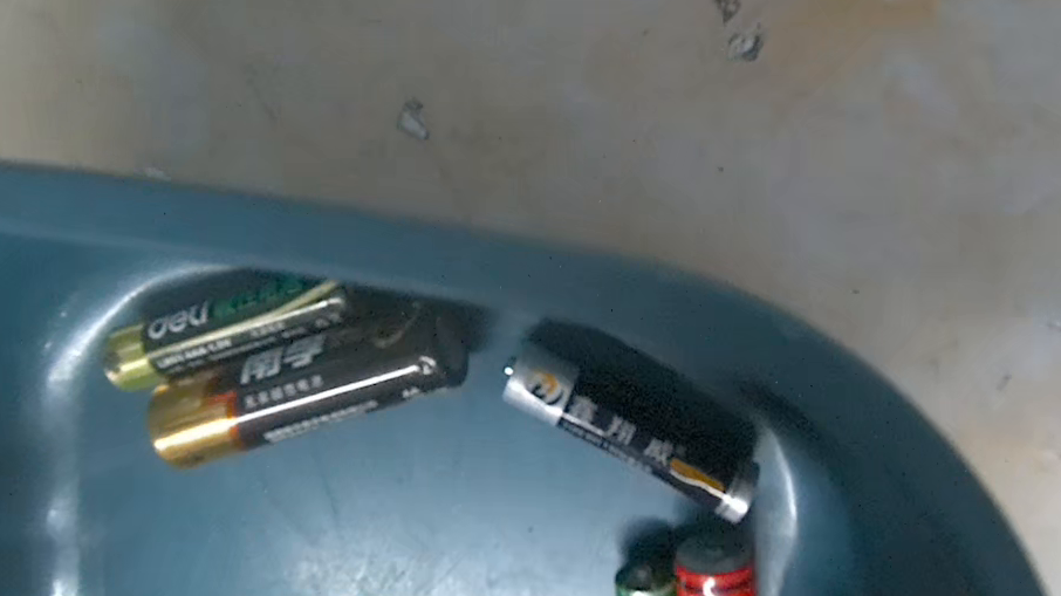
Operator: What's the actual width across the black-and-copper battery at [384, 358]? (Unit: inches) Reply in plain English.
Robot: 0.5 in wide.
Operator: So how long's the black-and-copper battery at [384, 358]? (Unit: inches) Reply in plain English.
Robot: It measures roughly 1.9 in.
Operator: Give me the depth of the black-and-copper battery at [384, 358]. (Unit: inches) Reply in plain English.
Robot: 4.8 in.
